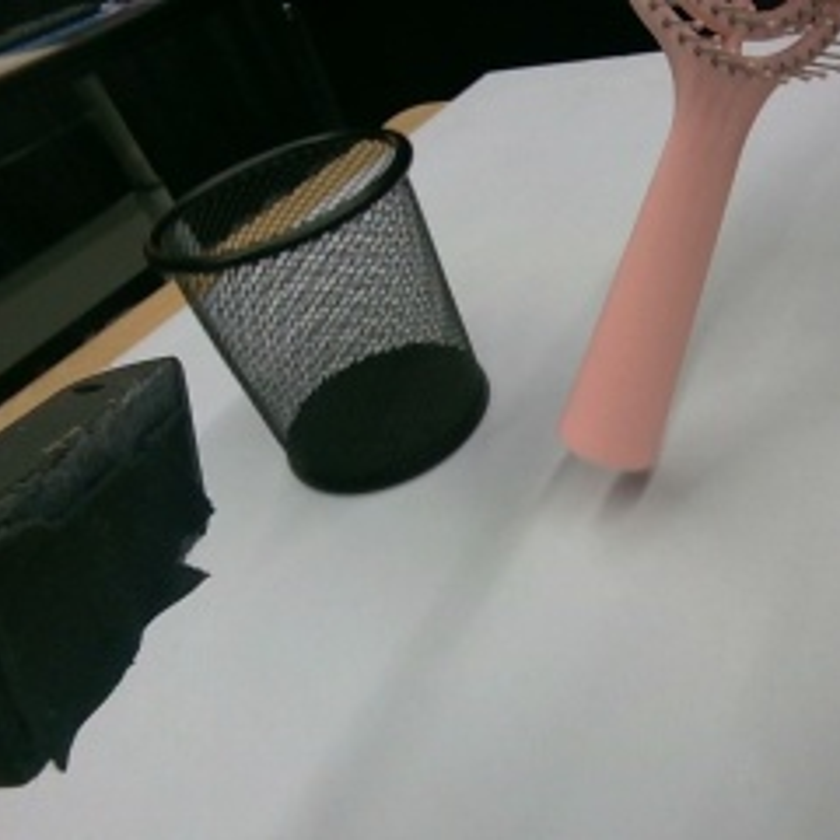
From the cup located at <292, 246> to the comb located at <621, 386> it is 10 cm.
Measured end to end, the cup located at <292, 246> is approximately 12 cm.
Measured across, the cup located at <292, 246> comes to 8 cm.
